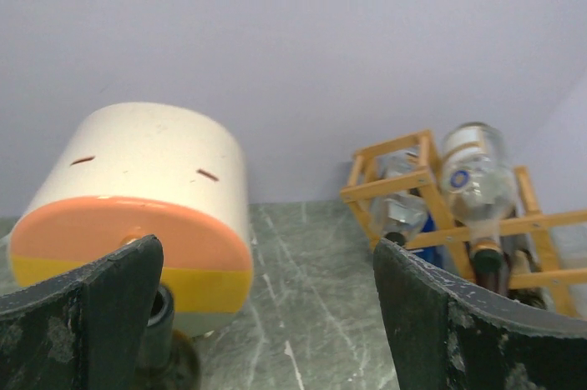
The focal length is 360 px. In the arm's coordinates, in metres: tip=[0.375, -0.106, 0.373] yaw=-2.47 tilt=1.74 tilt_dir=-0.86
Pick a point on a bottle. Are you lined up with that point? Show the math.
Bottle: at (478, 182)
Where the gripper would land, going straight down: below the picture
Error right in the picture ≈ 0.276 m
Error up in the picture ≈ 0.251 m
Picture right, in the arm's axes = (cos(yaw), sin(yaw)) = (cos(-2.47), sin(-2.47)) = (-0.783, -0.622)
Picture up, in the arm's axes = (-sin(yaw), cos(yaw)) = (0.622, -0.783)
Move = error right × picture right + error up × picture up = 0.276 × (-0.783, -0.622) + 0.251 × (0.622, -0.783) = (-0.060, -0.368) m
Target = tip + move = (0.375, -0.106) + (-0.060, -0.368) = (0.315, -0.474) m
Length of the move = √((-0.060)² + (-0.368)²) = 0.373 m
Lined up (within 0.02 m)? 0.373 ≥ 0.02, so no
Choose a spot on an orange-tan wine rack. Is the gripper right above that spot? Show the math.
Orange-tan wine rack: at (366, 187)
Where the gripper would land, going straight down: below the picture
Error right in the picture ≈ 0.165 m
Error up in the picture ≈ 0.293 m
Picture right, in the arm's axes = (cos(yaw), sin(yaw)) = (cos(-2.47), sin(-2.47)) = (-0.783, -0.622)
Picture up, in the arm's axes = (-sin(yaw), cos(yaw)) = (0.622, -0.783)
Move = error right × picture right + error up × picture up = 0.165 × (-0.783, -0.622) + 0.293 × (0.622, -0.783) = (0.053, -0.332) m
Target = tip + move = (0.375, -0.106) + (0.053, -0.332) = (0.428, -0.438) m
Length of the move = √(0.053² + (-0.332)²) = 0.336 m
Lined up (within 0.02 m)? 0.336 ≥ 0.02, so no
